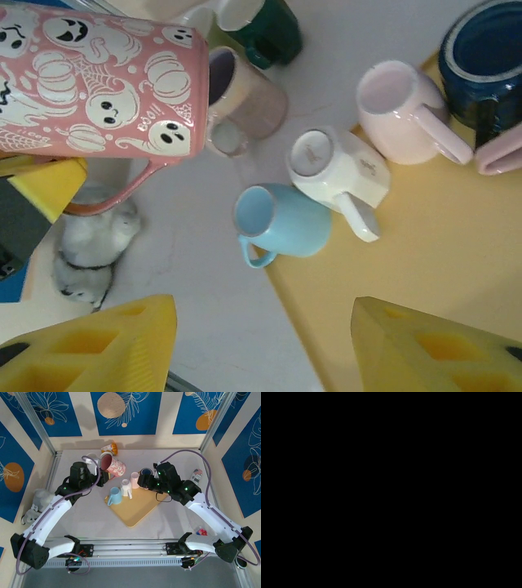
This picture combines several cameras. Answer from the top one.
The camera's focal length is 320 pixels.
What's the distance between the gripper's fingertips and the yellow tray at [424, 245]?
285 mm.
